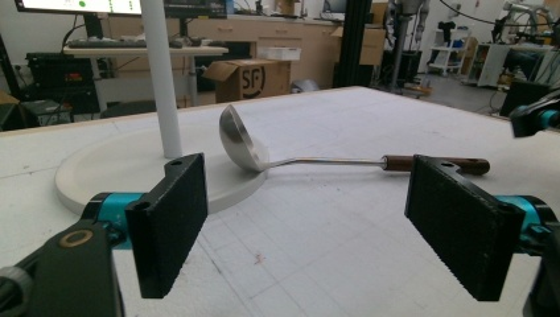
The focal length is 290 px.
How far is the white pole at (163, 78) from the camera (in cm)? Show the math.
Physical size ≈ 1.9 cm
Endpoints: (152, 80), (172, 77)
Size in the image = √((172 − 152)² + (80 − 77)²) = 20 px
Distance from the camera = focal length × physical size / size in the image = 290 × 1.9 / 20 = 27.6 cm
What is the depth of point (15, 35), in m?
2.191
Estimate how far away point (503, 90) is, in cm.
401.6
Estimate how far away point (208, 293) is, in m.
0.171
